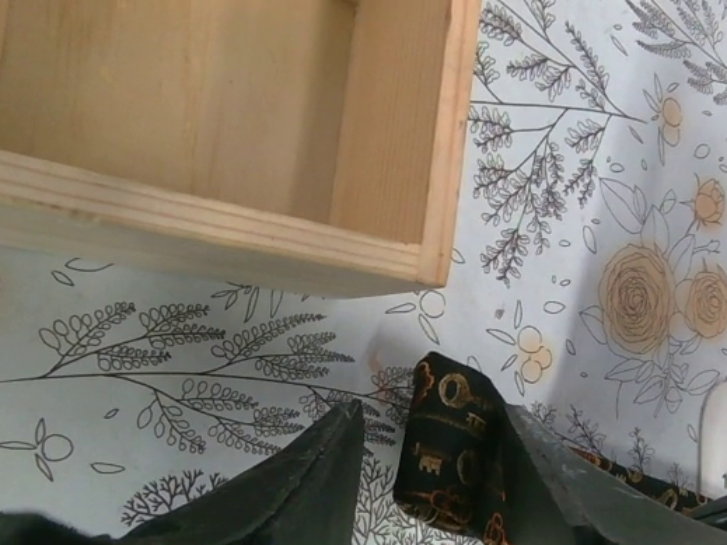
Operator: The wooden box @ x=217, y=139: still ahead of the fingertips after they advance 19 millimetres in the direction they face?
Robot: yes
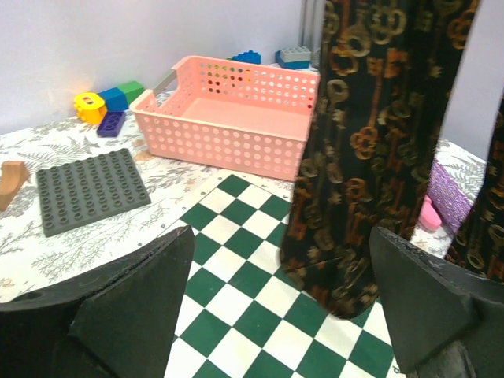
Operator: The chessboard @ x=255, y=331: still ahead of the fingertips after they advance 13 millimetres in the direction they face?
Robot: yes
